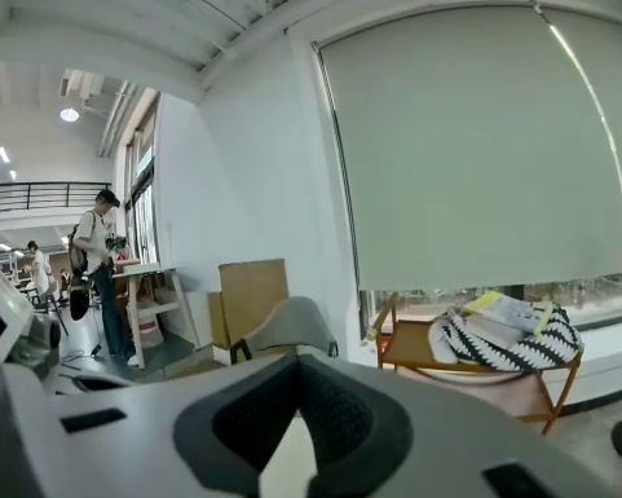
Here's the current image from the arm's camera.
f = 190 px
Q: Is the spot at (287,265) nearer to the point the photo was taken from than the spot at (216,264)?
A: yes
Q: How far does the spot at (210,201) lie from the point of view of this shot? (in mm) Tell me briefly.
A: Somewhere near 1522 millimeters.
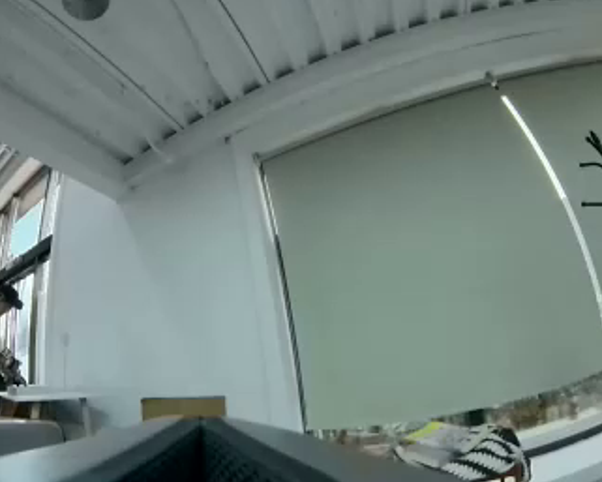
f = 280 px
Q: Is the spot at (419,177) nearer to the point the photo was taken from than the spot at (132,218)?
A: yes
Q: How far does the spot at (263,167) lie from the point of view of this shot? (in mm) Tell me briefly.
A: Somewhere near 2090 millimeters.
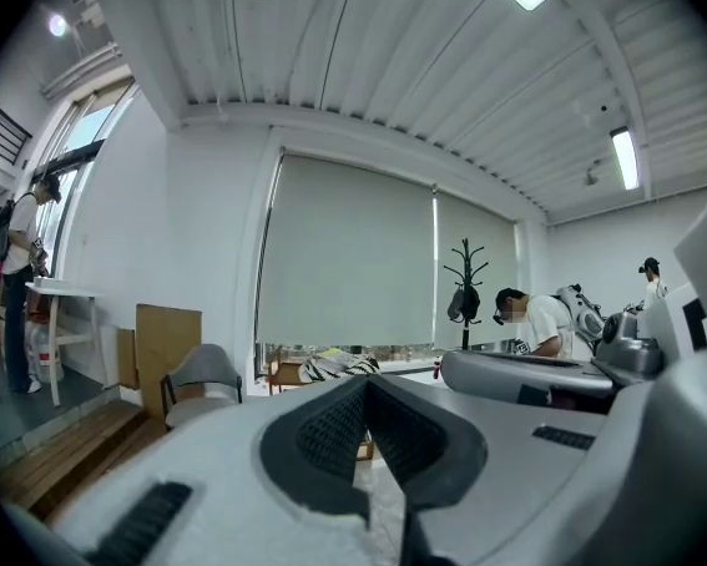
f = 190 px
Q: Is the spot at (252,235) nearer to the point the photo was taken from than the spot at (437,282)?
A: yes
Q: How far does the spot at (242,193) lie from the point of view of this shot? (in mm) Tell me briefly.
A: Somewhere near 1362 millimeters.
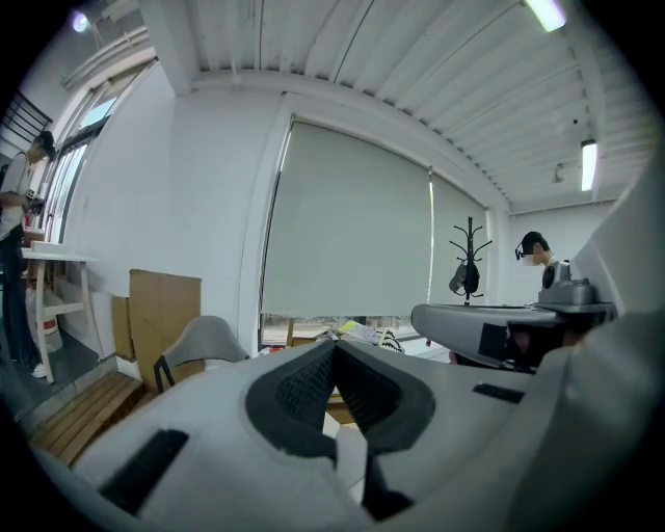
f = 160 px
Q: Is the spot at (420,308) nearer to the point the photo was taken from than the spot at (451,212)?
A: yes
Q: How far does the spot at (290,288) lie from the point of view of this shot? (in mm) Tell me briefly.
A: Somewhere near 1226 millimeters.
